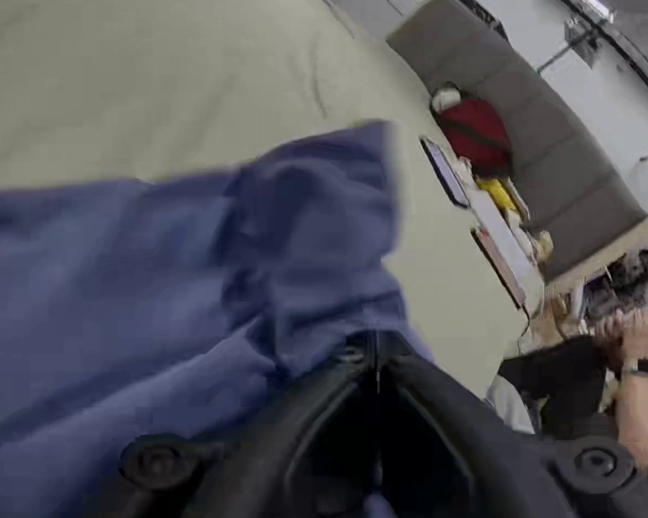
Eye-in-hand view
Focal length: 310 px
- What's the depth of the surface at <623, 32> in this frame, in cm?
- 267.3 cm
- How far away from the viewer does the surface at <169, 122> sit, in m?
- 0.180 m
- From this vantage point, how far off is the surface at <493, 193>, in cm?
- 68.2 cm
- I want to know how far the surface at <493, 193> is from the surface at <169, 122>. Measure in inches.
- 28.8 in
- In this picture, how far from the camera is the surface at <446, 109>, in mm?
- 769 mm
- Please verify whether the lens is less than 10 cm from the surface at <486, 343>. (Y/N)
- N
